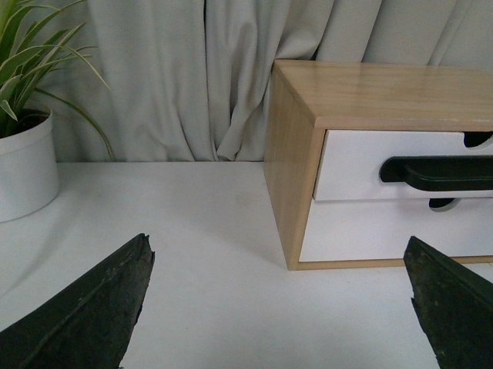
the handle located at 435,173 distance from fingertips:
26.1 cm.
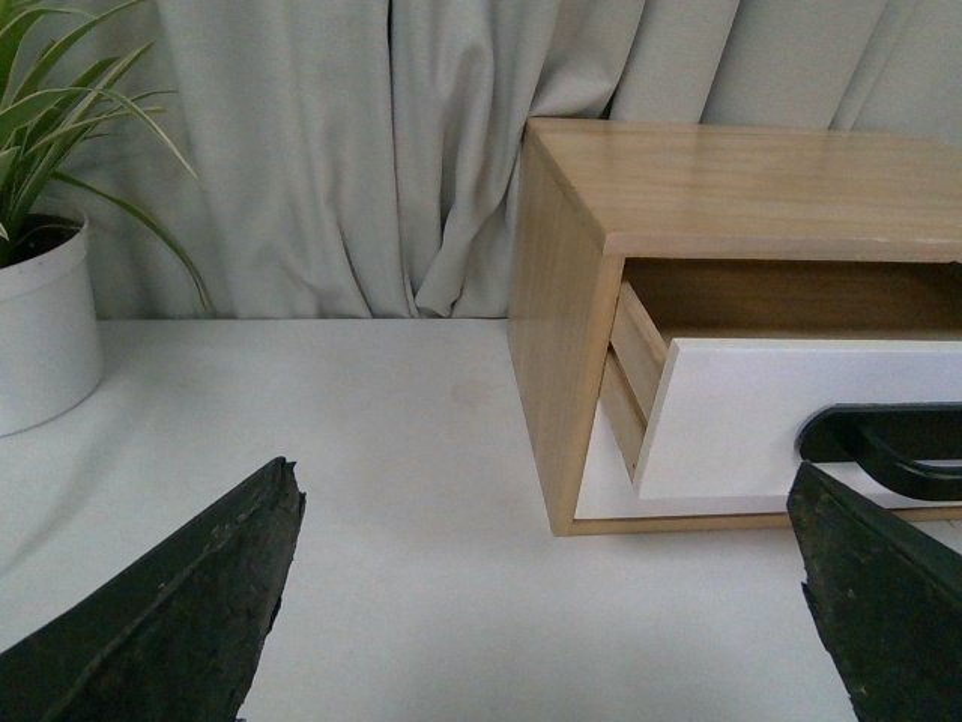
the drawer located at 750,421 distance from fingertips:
16.2 cm.
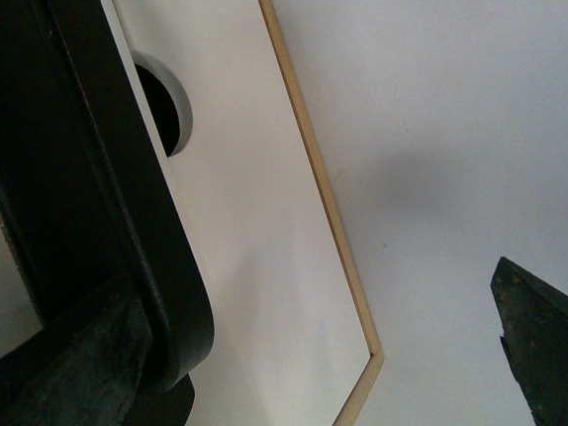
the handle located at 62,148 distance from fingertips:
6.7 cm.
